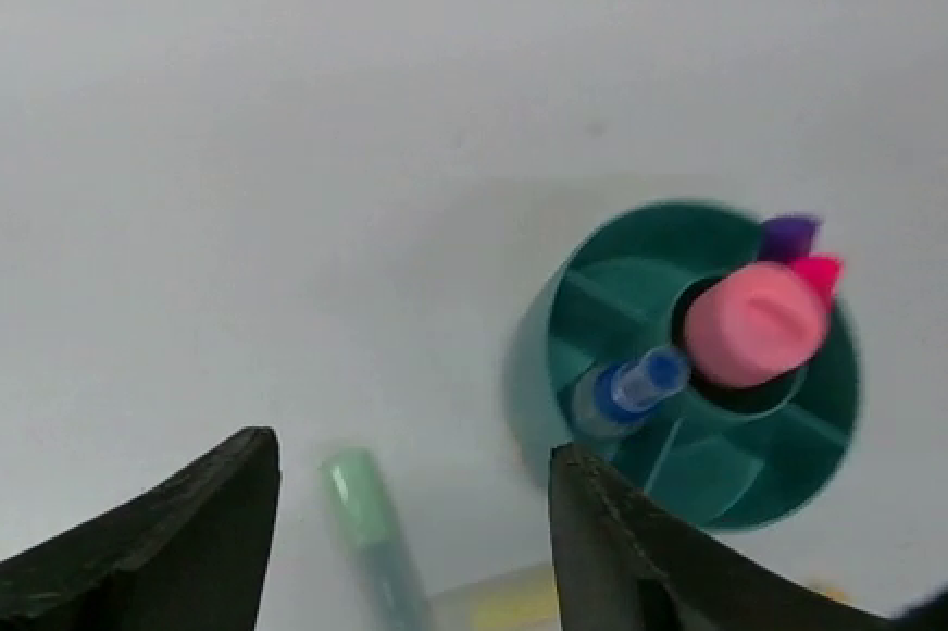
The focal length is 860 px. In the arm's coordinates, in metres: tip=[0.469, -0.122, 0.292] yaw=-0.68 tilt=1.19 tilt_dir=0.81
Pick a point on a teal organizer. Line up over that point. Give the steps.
Teal organizer: at (727, 458)
Spot straight below the gripper: (324, 555)
Offset right in the image ≈ 0.177 m
Offset up in the image ≈ 0.042 m
Image right, in the arm's axes = (cos(yaw), sin(yaw)) = (cos(-0.68), sin(-0.68)) = (0.778, -0.629)
Image up, in the arm's axes = (-sin(yaw), cos(yaw)) = (0.629, 0.778)
Move = offset right × image right + offset up × image up = 0.177 × (0.778, -0.629) + 0.042 × (0.629, 0.778) = (0.164, -0.079) m
Target = tip + move = (0.469, -0.122) + (0.164, -0.079) = (0.633, -0.201) m
Length of the move = √(0.164² + (-0.079)²) = 0.182 m
Lined up already (within 0.02 m)? 0.182 ≥ 0.02, so no
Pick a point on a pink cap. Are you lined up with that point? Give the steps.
Pink cap: at (759, 320)
Spot straight below the gripper: (324, 555)
Offset right in the image ≈ 0.151 m
Offset up in the image ≈ 0.079 m
Image right, in the arm's axes = (cos(yaw), sin(yaw)) = (cos(-0.68), sin(-0.68)) = (0.778, -0.629)
Image up, in the arm's axes = (-sin(yaw), cos(yaw)) = (0.629, 0.778)
Move = offset right × image right + offset up × image up = 0.151 × (0.778, -0.629) + 0.079 × (0.629, 0.778) = (0.167, -0.034) m
Target = tip + move = (0.469, -0.122) + (0.167, -0.034) = (0.636, -0.156) m
Length of the move = √(0.167² + (-0.034)²) = 0.170 m
Lined up (within 0.02 m)? 0.170 ≥ 0.02, so no
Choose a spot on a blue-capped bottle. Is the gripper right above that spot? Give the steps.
Blue-capped bottle: at (614, 401)
Spot straight below the gripper: (324, 555)
Offset right in the image ≈ 0.102 m
Offset up in the image ≈ 0.053 m
Image right, in the arm's axes = (cos(yaw), sin(yaw)) = (cos(-0.68), sin(-0.68)) = (0.778, -0.629)
Image up, in the arm's axes = (-sin(yaw), cos(yaw)) = (0.629, 0.778)
Move = offset right × image right + offset up × image up = 0.102 × (0.778, -0.629) + 0.053 × (0.629, 0.778) = (0.113, -0.023) m
Target = tip + move = (0.469, -0.122) + (0.113, -0.023) = (0.582, -0.145) m
Length of the move = √(0.113² + (-0.023)²) = 0.115 m
Lined up (within 0.02 m)? 0.115 ≥ 0.02, so no
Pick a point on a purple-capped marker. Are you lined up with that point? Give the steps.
Purple-capped marker: at (788, 233)
Spot straight below the gripper: (324, 555)
Offset right in the image ≈ 0.191 m
Offset up in the image ≈ 0.134 m
Image right, in the arm's axes = (cos(yaw), sin(yaw)) = (cos(-0.68), sin(-0.68)) = (0.778, -0.629)
Image up, in the arm's axes = (-sin(yaw), cos(yaw)) = (0.629, 0.778)
Move = offset right × image right + offset up × image up = 0.191 × (0.778, -0.629) + 0.134 × (0.629, 0.778) = (0.233, -0.016) m
Target = tip + move = (0.469, -0.122) + (0.233, -0.016) = (0.702, -0.138) m
Length of the move = √(0.233² + (-0.016)²) = 0.234 m
Lined up (within 0.02 m)? 0.234 ≥ 0.02, so no
